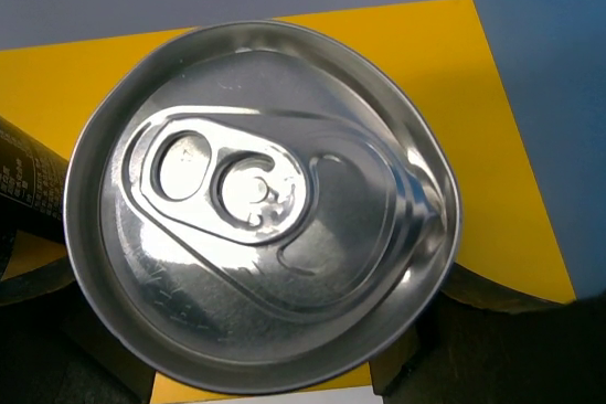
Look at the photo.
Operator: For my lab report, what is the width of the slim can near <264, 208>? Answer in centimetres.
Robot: 6.8 centimetres
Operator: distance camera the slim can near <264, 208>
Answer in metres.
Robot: 0.080 metres
